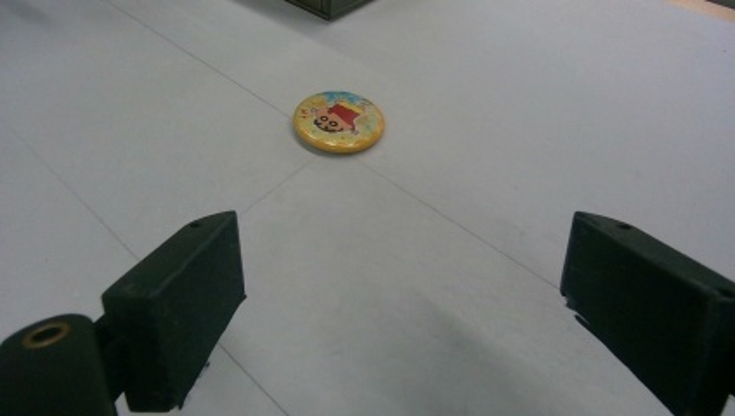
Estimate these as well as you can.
Find the difference in distance from the camera, pixel (579, 139) versus pixel (427, 279). I need it in meters. Reply in plain English. 0.054 m, approximately.
does pixel (127, 236) exceed 0.06 m in distance from the camera
(yes/no) yes
For the log: distance between pixel (675, 338) and pixel (427, 279) in meters? Reply in plain English. Close to 0.083 m.
Tell me the distance from the viewpoint to pixel (276, 104). I need it in meters. Reply in plain English. The depth is 0.193 m.
How far back from the lens is pixel (675, 338) in meters? Reply in plain English. Approximately 0.063 m.
Using depth, how far is pixel (127, 236) from pixel (579, 139) in meters? Reply in plain English. About 0.213 m, straight-line.
Tell me: pixel (207, 163) or pixel (474, 330), which is nearer the camera? Reply in plain English. Pixel (474, 330), it seems.
How far does pixel (276, 104) sit from pixel (474, 330) in meters? Reply in plain English. My estimate is 0.141 m.
